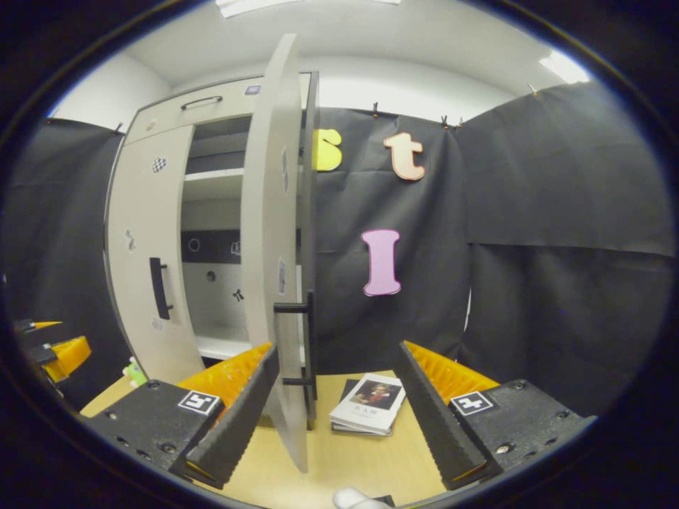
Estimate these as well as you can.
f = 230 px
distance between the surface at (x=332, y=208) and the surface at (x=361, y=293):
19 cm.
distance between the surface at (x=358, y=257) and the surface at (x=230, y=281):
24 cm.
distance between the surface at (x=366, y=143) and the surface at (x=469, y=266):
37 cm.
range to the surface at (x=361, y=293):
44 cm.
